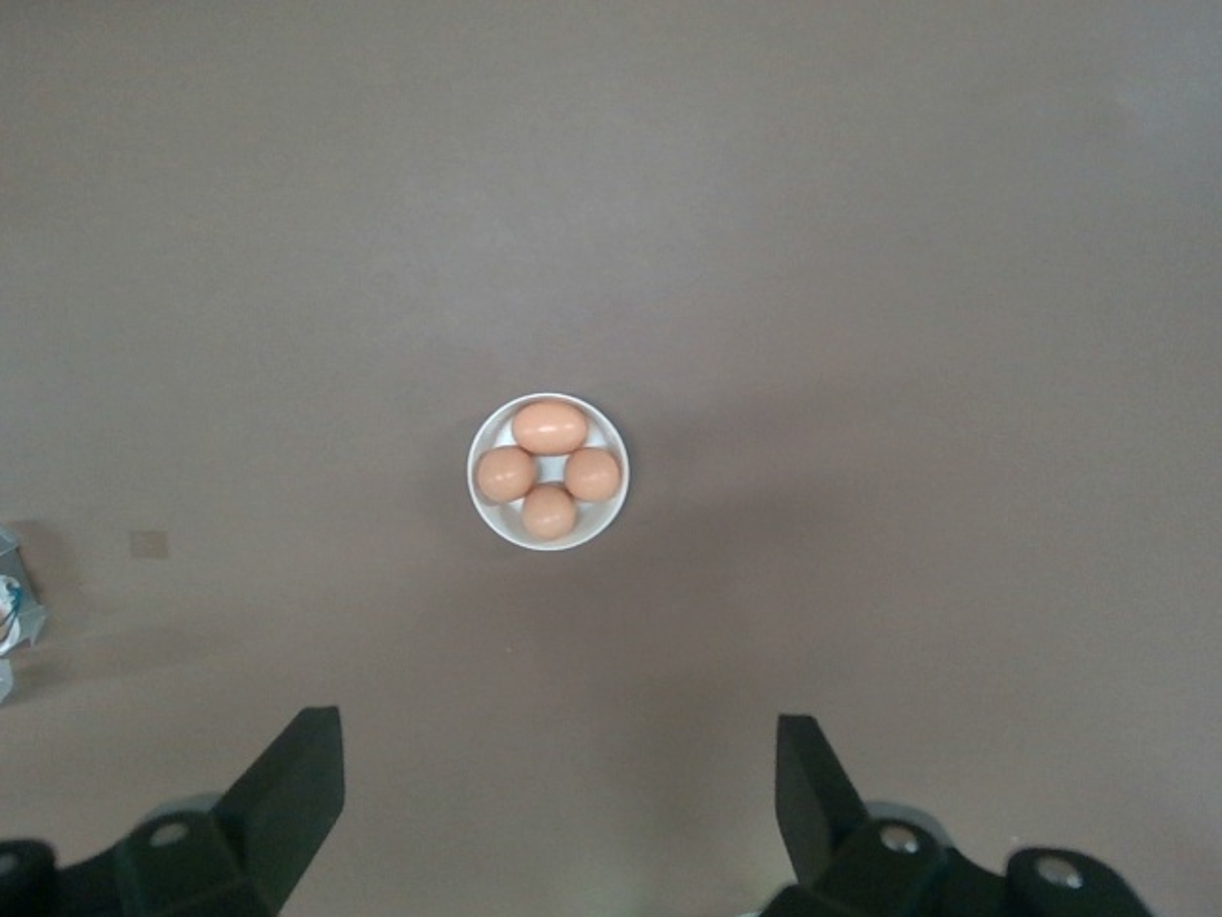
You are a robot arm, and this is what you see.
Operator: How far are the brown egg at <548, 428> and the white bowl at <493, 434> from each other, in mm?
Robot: 49 millimeters
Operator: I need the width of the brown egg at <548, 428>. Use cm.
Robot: 5.5 centimeters
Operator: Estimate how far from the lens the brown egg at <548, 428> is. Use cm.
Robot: 54.5 centimeters
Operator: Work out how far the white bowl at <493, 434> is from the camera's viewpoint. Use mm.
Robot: 565 millimeters
